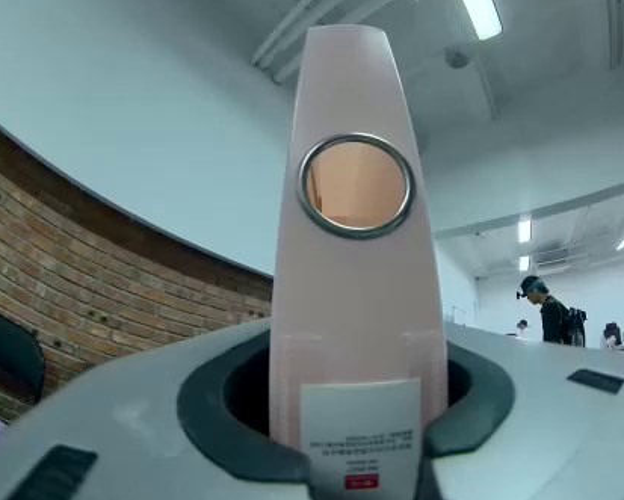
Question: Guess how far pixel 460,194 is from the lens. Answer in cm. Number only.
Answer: 181.2

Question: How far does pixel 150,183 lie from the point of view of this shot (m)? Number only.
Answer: 0.889

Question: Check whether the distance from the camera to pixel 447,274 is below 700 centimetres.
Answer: yes

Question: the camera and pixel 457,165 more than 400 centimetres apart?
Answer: no

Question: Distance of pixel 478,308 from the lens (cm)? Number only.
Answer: 473.8

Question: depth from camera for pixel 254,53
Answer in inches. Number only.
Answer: 47.2

